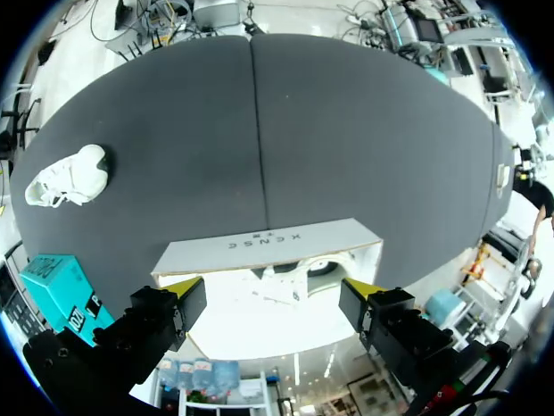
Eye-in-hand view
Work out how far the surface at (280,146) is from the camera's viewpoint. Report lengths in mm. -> about 303 millimetres
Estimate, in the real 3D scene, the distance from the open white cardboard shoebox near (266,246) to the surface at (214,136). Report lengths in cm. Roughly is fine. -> about 20 centimetres
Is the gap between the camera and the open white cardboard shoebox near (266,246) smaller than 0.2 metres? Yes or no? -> no
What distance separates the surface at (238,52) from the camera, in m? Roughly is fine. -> about 0.24 metres
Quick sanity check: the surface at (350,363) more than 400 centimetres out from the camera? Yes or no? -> no
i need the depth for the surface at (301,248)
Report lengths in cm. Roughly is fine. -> about 28 centimetres
